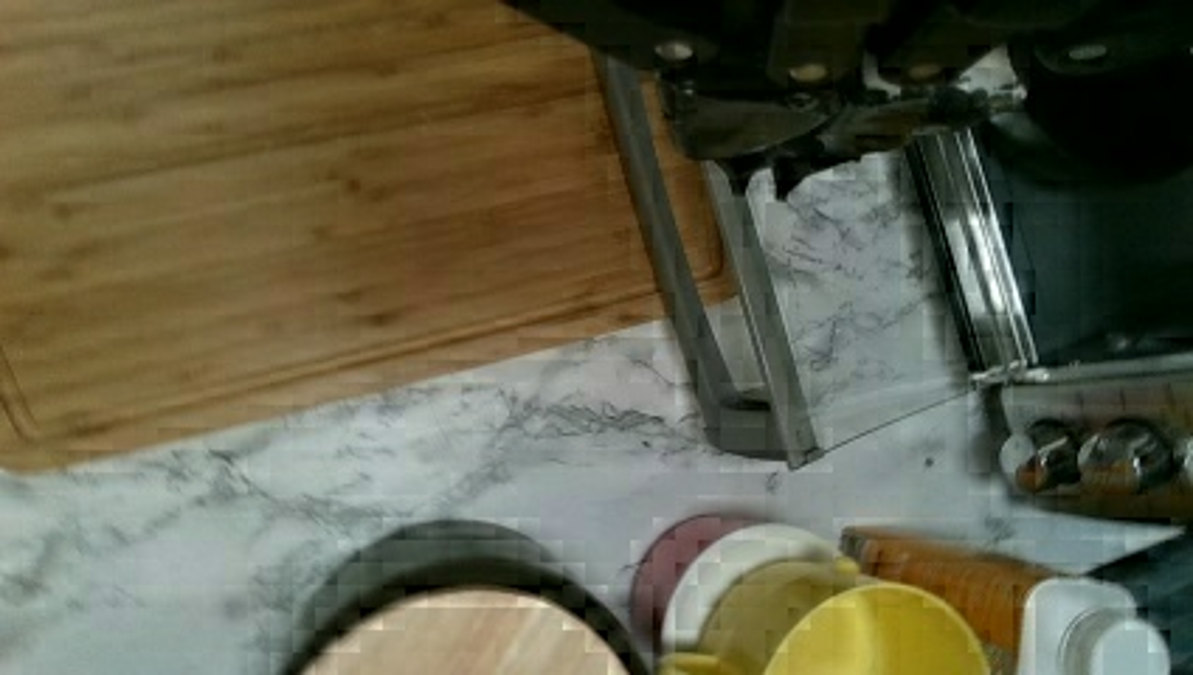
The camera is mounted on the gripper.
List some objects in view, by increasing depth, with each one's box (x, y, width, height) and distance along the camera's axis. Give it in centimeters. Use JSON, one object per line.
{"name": "round wooden lid", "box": [304, 588, 321, 87], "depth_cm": 31.7}
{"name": "black round pot", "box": [281, 520, 369, 155], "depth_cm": 36.4}
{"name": "yellow cup", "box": [658, 560, 332, 115], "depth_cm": 37.3}
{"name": "orange spice bottle", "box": [841, 526, 220, 129], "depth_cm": 41.2}
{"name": "wooden cutting board", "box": [0, 0, 661, 470], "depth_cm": 44.2}

